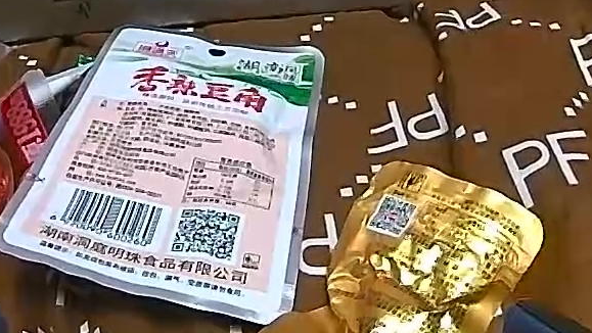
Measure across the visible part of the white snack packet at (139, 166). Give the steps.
True span: about 9.6 cm
Edges: (42, 154), (306, 188)
Span in pixels = sqrt((306 - 42)^2 + (188 - 154)^2) = 266 px
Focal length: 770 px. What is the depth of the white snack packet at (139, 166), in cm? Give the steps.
Depth = focal length * true span / span in pixels = 770 * 9.6 / 266 = 27.8 cm
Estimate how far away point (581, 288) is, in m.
0.205
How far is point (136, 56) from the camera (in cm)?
32.6
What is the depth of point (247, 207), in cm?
26.1
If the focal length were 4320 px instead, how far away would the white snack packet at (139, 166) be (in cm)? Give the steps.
Depth = focal length * true span / span in pixels = 4320 * 9.6 / 266 = 155.9 cm
